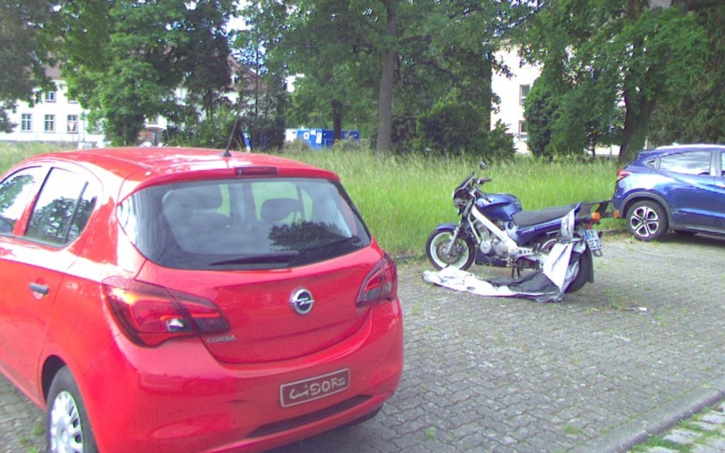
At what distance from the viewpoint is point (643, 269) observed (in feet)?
29.1

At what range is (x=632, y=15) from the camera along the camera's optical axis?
3465cm

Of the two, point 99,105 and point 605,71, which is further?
point 99,105

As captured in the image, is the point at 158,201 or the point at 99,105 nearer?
the point at 158,201

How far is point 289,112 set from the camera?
172 feet

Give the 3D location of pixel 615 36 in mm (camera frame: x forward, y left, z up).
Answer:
(29298, -10810, 7846)

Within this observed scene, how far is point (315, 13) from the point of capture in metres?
29.3

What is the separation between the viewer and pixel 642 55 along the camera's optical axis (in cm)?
2825

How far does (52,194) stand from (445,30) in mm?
20436

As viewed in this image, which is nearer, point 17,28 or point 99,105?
point 17,28

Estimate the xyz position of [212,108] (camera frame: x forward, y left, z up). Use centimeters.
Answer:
(5111, 1136, 855)

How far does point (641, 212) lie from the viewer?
1170 centimetres

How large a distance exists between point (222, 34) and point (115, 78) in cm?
924

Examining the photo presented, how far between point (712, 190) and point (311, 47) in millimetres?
20045

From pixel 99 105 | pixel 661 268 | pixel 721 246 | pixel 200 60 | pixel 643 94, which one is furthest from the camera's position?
pixel 99 105

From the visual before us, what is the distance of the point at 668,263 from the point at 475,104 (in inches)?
1077

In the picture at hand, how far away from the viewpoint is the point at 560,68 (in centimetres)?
3757

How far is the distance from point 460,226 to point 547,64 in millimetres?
29784

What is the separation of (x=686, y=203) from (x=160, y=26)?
43625 mm

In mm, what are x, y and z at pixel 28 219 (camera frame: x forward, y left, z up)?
(3728, 1831, 38)

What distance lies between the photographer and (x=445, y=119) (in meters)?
35.8

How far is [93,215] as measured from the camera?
10.1 ft

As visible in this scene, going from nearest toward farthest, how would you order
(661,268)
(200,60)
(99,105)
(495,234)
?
(495,234)
(661,268)
(200,60)
(99,105)
